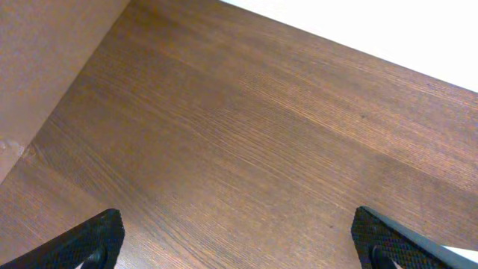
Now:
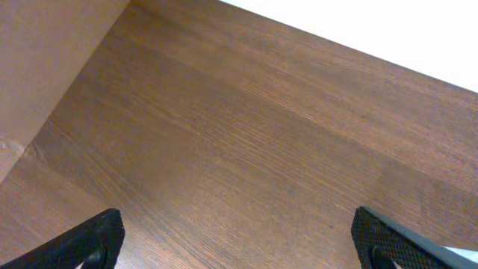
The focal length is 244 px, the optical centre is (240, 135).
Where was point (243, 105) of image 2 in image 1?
[243, 105]
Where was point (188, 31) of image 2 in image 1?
[188, 31]
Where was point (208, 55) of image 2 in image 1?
[207, 55]
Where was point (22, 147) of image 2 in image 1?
[22, 147]
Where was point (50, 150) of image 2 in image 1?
[50, 150]
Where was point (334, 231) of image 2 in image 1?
[334, 230]
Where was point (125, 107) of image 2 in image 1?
[125, 107]
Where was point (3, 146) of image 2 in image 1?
[3, 146]
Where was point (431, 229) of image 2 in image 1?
[431, 228]
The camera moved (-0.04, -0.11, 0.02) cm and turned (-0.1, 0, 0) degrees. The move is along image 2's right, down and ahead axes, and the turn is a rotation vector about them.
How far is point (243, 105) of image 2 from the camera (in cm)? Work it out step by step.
In image 1: (243, 105)
Lens distortion: small
Corrected for the turn = (243, 105) rotated by (0.1, 0, 0) degrees = (243, 105)
Disparity in x = 243 - 243 = 0 px, too small to triangulate
Depth by eye ≈ 41.0 cm
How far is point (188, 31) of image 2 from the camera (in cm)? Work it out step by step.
In image 1: (188, 31)
Lens distortion: small
Corrected for the turn = (188, 31) rotated by (0.1, 0, 0) degrees = (188, 30)
Disparity in y = 30 - 31 = -1 px, too small to triangulate
Depth by eye ≈ 46.6 cm
